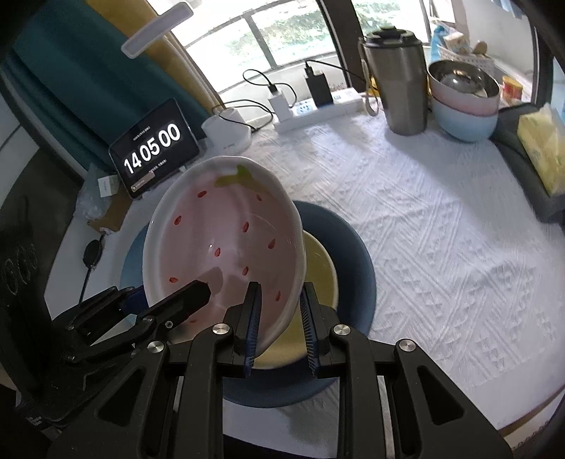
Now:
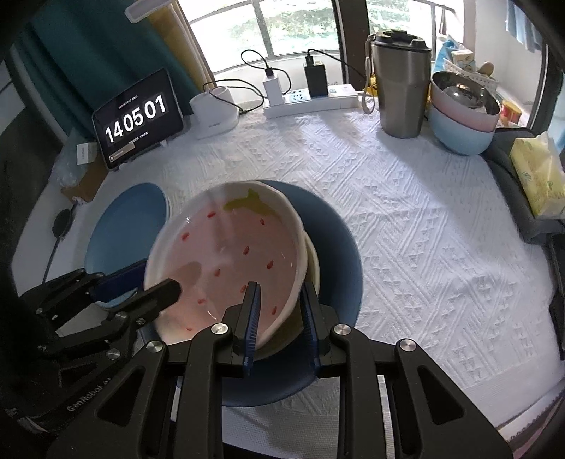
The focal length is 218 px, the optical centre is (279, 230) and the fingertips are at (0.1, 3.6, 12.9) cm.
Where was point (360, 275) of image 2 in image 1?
[373, 283]
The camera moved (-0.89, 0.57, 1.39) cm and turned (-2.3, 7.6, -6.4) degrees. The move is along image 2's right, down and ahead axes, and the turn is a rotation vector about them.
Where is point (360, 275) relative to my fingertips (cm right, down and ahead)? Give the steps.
Match in image 1: (373, 283)
Lens distortion: too large to triangulate
Depth by eye ≈ 11.7 cm
Right of the camera ≈ 4.6 cm
Down from the camera ≈ 2.6 cm
Offset = (right, down, depth) - fingertips = (4.6, 2.6, 11.7) - (0.1, 3.6, 12.9) = (4.5, -1.0, -1.2) cm
Between the fingers? maybe
